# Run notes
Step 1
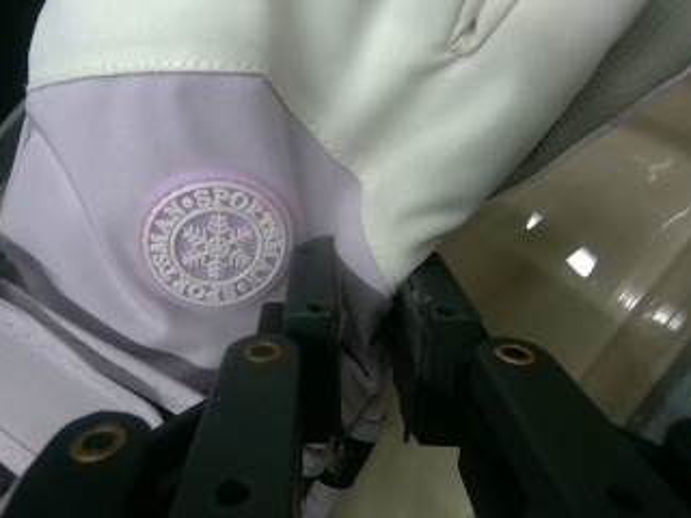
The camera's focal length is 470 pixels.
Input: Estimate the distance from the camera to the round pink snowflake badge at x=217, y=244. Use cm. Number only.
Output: 9
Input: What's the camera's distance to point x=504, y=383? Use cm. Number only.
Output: 7
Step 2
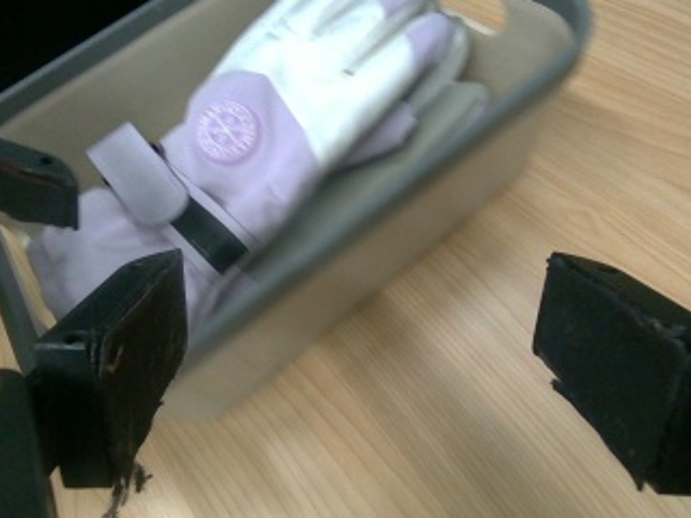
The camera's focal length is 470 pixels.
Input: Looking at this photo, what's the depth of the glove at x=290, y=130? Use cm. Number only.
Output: 21
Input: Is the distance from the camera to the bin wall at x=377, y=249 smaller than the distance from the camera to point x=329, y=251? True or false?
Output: false
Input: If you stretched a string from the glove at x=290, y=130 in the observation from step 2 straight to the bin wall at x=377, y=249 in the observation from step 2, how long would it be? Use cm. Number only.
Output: 7
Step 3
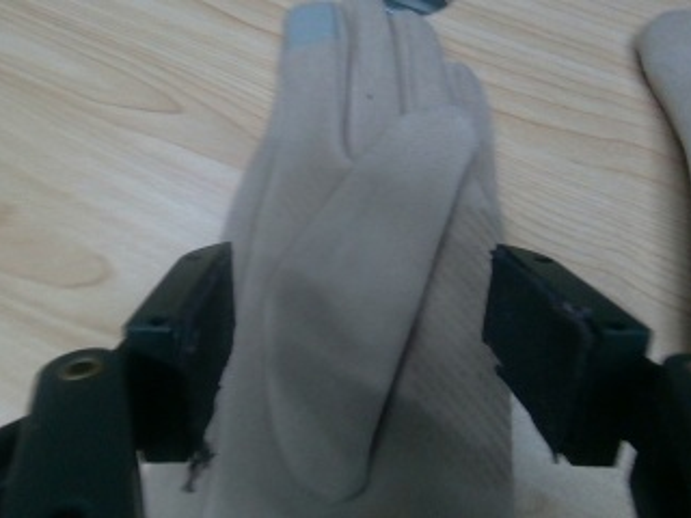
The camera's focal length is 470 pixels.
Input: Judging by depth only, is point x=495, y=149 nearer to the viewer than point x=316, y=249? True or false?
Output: false
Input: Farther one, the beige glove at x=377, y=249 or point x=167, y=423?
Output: beige glove at x=377, y=249
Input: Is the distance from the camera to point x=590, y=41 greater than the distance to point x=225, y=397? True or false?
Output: true
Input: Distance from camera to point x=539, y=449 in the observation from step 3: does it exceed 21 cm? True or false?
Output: false
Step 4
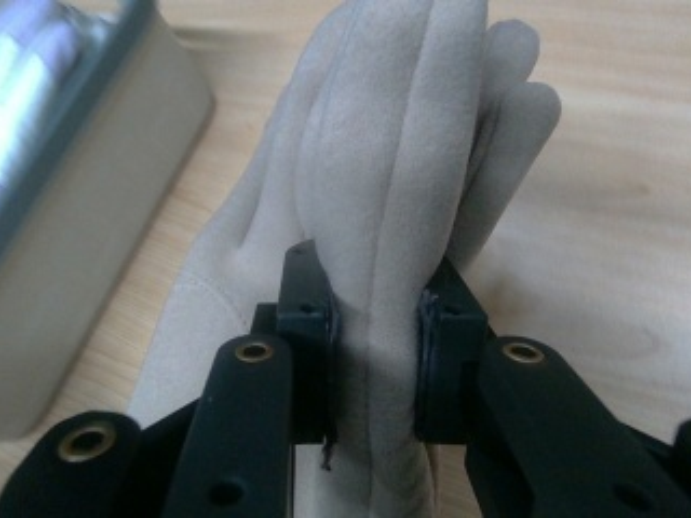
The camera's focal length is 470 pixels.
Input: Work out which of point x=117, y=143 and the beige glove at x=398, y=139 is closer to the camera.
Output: beige glove at x=398, y=139
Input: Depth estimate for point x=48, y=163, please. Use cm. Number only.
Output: 20
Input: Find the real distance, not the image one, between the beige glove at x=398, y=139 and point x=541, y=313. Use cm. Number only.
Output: 14
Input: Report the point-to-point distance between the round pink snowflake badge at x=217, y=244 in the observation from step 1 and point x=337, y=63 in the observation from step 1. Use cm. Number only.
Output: 4
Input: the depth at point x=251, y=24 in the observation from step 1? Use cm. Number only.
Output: 8
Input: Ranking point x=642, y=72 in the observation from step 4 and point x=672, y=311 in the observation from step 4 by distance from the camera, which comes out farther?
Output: point x=642, y=72 in the observation from step 4
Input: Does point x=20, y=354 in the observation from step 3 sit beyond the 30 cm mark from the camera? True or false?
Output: false
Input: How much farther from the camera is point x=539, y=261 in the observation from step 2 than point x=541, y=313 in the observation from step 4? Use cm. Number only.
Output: 5
